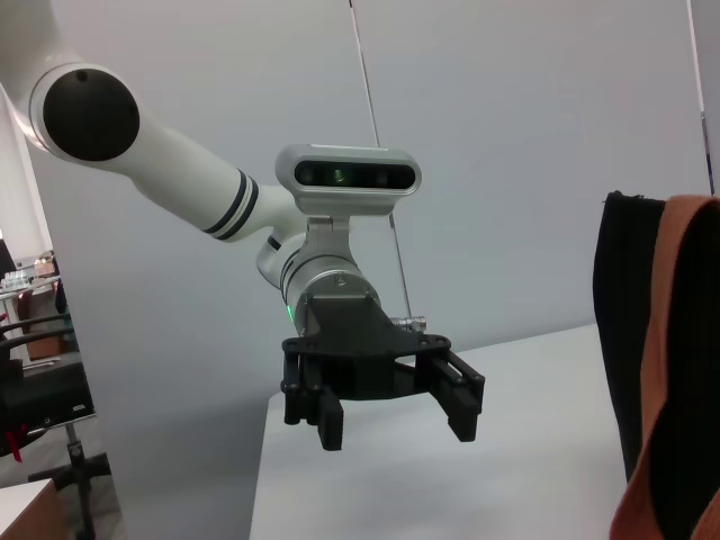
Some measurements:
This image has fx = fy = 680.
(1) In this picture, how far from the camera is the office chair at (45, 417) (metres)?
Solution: about 1.66 metres
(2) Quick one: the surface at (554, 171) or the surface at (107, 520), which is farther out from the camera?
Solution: the surface at (107, 520)
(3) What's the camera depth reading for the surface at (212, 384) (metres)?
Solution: about 0.84 metres
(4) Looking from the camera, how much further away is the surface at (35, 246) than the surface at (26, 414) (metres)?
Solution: about 1.83 metres
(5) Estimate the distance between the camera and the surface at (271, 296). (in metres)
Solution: about 0.84 metres
